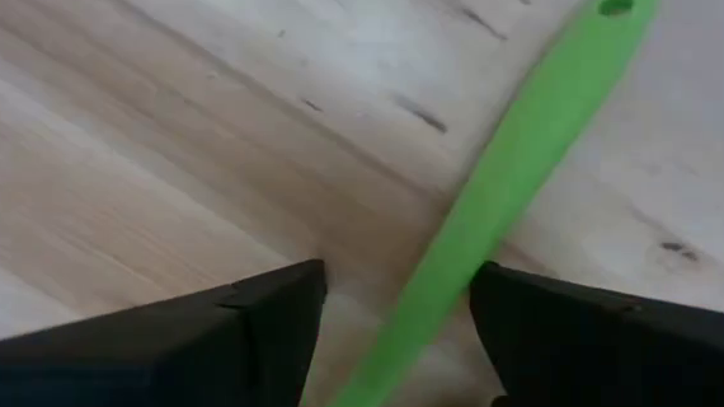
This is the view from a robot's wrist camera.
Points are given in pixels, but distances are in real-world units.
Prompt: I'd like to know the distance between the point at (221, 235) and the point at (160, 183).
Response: 0.8 inches.

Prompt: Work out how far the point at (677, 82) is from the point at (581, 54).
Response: 1.1 inches.

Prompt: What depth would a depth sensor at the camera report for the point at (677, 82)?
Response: 3.9 inches.

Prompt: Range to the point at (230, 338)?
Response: 2.1 inches.

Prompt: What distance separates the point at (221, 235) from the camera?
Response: 4.1 inches.

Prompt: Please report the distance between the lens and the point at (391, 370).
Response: 4.1 inches.

